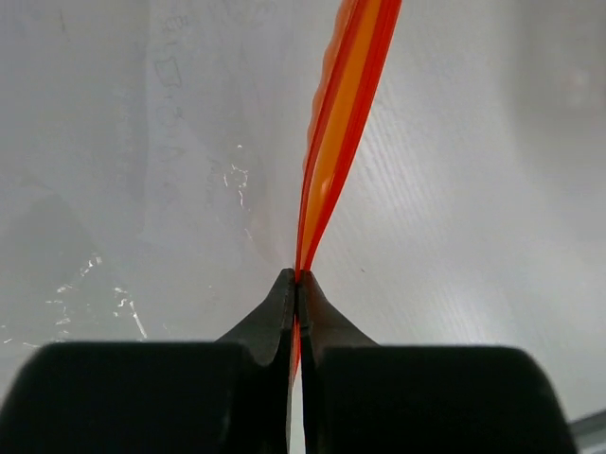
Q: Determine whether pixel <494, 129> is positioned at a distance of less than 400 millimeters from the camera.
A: Yes.
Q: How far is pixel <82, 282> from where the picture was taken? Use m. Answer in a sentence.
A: The camera sees pixel <82, 282> at a depth of 0.216 meters.
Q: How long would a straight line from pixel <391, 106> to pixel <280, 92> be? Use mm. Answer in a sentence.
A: From pixel <391, 106> to pixel <280, 92> it is 56 millimeters.
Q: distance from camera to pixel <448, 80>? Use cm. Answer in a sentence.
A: The z-distance from the camera to pixel <448, 80> is 18.2 centimeters.
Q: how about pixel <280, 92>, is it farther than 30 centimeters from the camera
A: No.
